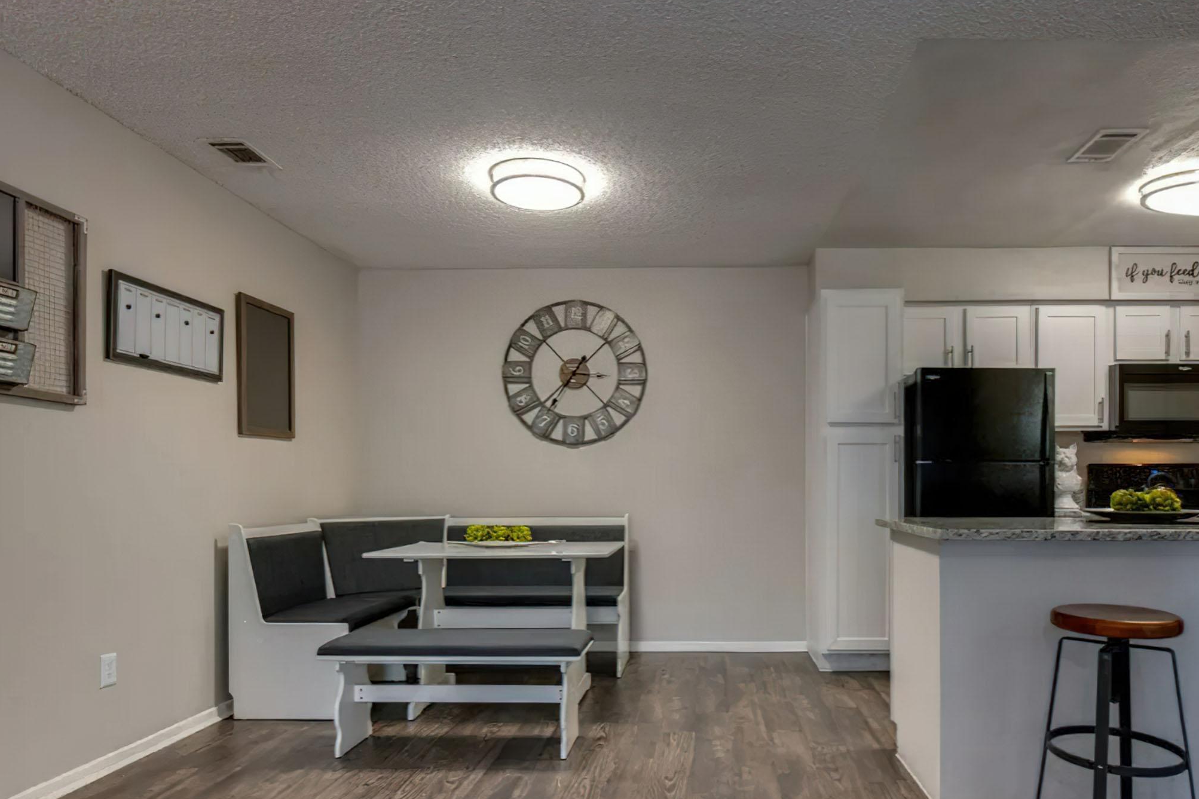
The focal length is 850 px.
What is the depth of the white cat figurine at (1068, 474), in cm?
457.0
